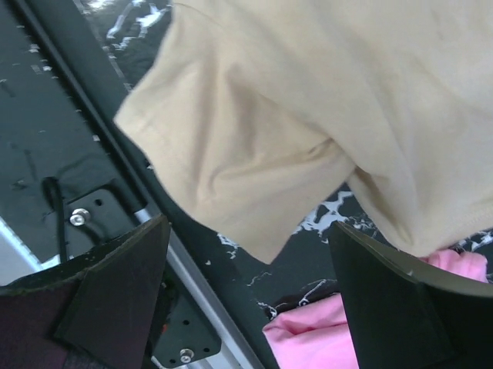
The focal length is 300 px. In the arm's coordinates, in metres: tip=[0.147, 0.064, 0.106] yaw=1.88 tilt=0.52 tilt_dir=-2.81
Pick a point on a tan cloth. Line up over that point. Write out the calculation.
Tan cloth: pixel (269, 103)
Going straight down, the gripper lands at: (249, 173)
Gap right in the image ≈ 0.015 m
Gap up in the image ≈ 0.052 m
Image right, in the arm's axes = (cos(yaw), sin(yaw)) = (cos(1.88), sin(1.88)) = (-0.304, 0.953)
Image up, in the arm's axes = (-sin(yaw), cos(yaw)) = (-0.953, -0.304)
Move = gap right · image right + gap up · image up = 0.015 · (-0.304, 0.953) + 0.052 · (-0.953, -0.304) = (-0.054, -0.002) m
New position = tip + move = (0.147, 0.064) + (-0.054, -0.002) = (0.093, 0.062) m
Distance to move = √((-0.054)² + (-0.002)²) = 0.054 m
Lined up to begin with (within 0.02 m)? 0.054 ≥ 0.02, so no
